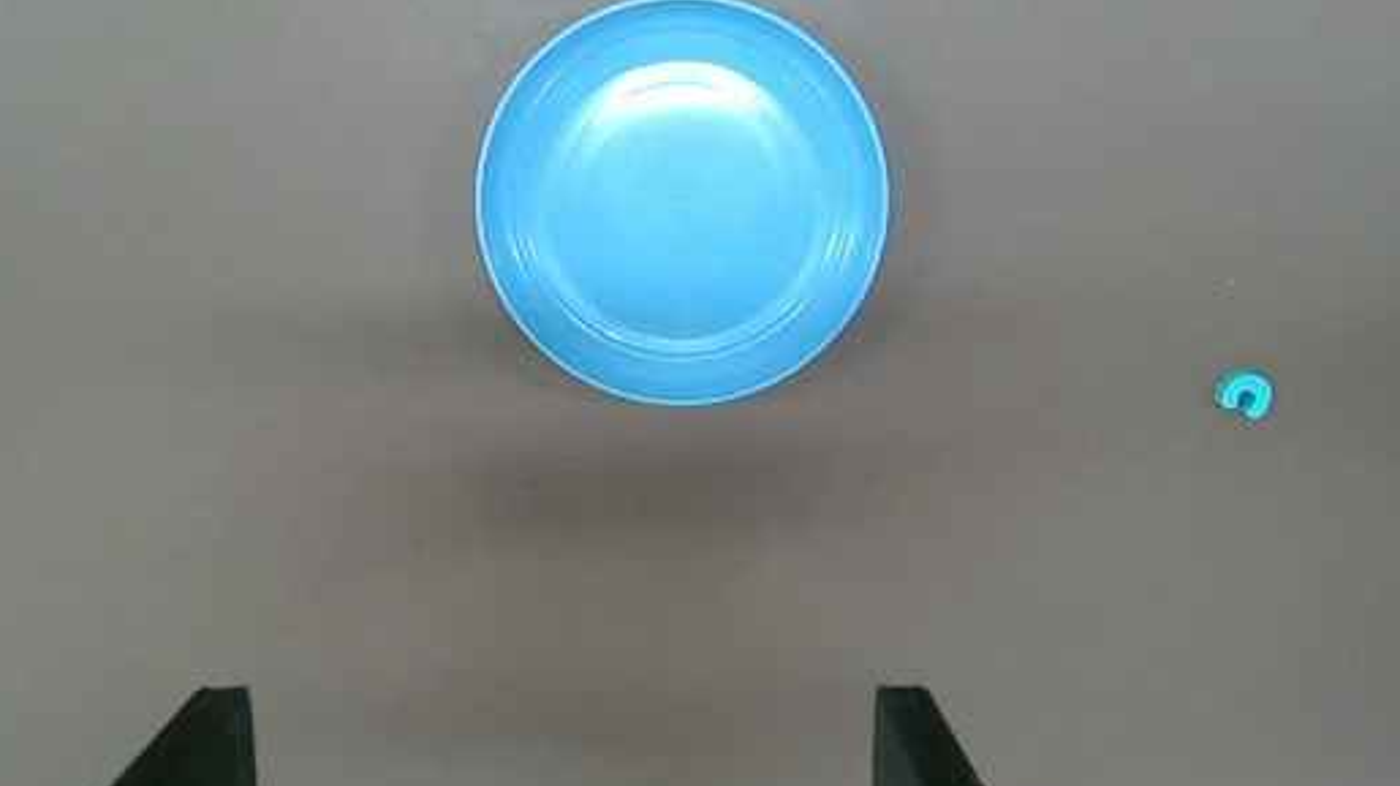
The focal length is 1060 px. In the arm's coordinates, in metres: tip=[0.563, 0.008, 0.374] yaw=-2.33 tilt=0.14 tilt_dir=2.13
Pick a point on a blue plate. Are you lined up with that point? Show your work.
Blue plate: pixel (683, 197)
Spot straight below the gripper: (638, 270)
Error right in the picture ~ 0.023 m
Error up in the picture ~ 0.035 m
Picture right, in the arm's axes = (cos(yaw), sin(yaw)) = (cos(-2.33), sin(-2.33)) = (-0.688, -0.725)
Picture up, in the arm's axes = (-sin(yaw), cos(yaw)) = (0.725, -0.688)
Move = error right * picture right + error up * picture up = 0.023 * (-0.688, -0.725) + 0.035 * (0.725, -0.688) = (0.010, -0.041) m
Target = tip + move = (0.563, 0.008) + (0.010, -0.041) = (0.573, -0.033) m
Length of the move = sqrt(0.010**2 + (-0.041)**2) = 0.042 m
Lined up (within 0.02 m)? 0.042 >= 0.02, so no
